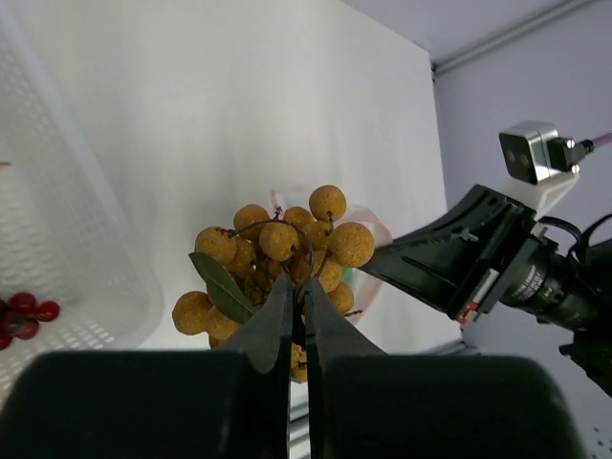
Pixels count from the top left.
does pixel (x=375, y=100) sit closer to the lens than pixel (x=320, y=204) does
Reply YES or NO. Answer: NO
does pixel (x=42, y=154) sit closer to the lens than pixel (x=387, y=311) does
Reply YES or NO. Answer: YES
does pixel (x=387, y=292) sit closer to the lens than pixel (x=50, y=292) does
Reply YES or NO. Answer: NO
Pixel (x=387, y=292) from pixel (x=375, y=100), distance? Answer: 15.0 inches
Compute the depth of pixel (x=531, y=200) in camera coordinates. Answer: 11.0 inches
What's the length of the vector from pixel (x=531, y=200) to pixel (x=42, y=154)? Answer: 16.1 inches
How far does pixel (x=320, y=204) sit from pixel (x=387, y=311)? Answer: 20.5 inches
